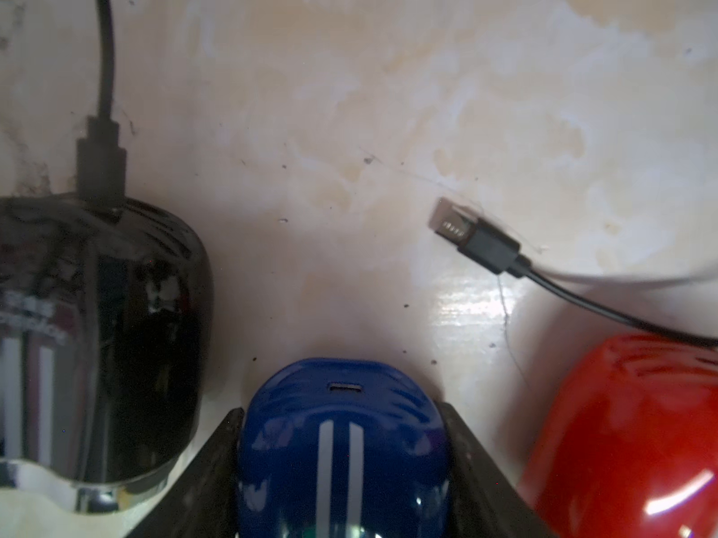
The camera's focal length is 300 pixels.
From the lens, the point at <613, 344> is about 8.4cm away.
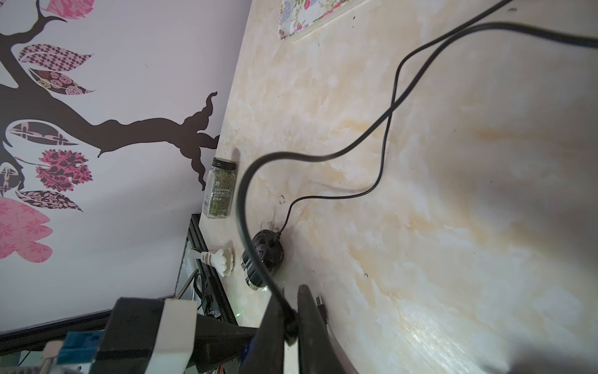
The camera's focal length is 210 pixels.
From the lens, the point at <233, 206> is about 41.4cm away.
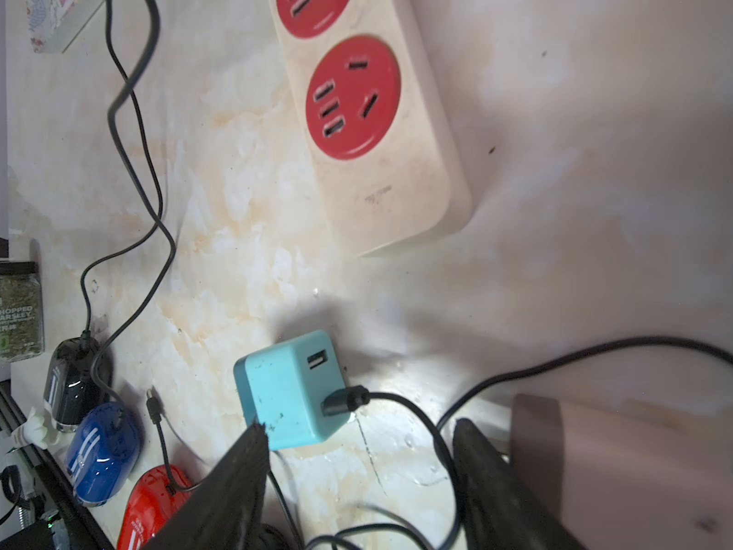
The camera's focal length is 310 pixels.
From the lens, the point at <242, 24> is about 16.8cm away.
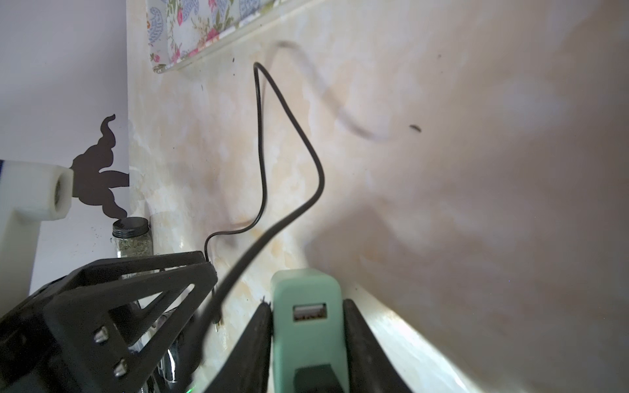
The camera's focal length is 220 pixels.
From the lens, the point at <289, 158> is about 13.2cm away.
